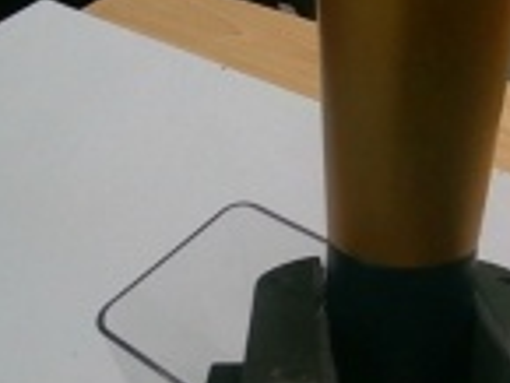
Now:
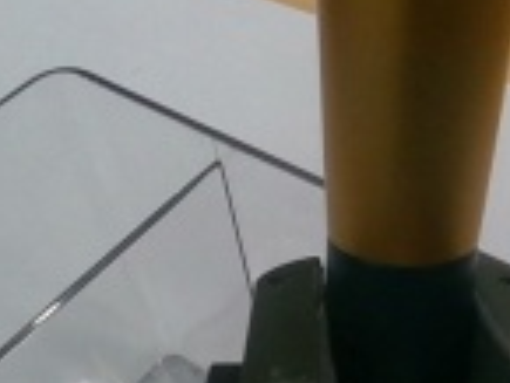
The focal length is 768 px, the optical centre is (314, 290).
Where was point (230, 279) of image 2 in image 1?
hidden
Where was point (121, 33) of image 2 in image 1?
[229, 139]
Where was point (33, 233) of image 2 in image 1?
[210, 309]
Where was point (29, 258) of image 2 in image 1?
[206, 325]
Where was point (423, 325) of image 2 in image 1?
on the gripper
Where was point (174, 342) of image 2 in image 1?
out of view
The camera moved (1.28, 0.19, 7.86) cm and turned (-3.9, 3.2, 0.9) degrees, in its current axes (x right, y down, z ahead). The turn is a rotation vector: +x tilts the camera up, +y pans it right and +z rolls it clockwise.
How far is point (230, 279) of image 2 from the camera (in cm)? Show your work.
In image 1: hidden, so can't triangulate
Depth by eye: about 15.9 cm
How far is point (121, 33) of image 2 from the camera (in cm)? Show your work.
In image 1: (229, 139)
Lens distortion: small
Corrected for the turn = (229, 139) rotated by (3.9, -3.2, -0.9) degrees = (181, 84)
Disparity in x = 181 - 121 = 60 px
Pixels from centre = 181 - 314 = -133 px
Depth = (focal length * move right - pixels from centre * move ahead) / disparity = (768 * 1.28 - (-133) * 7.86) / 60 = (983.04 - (-1045.38)) / 60 = 2028.42 / 60 = 33.8 cm
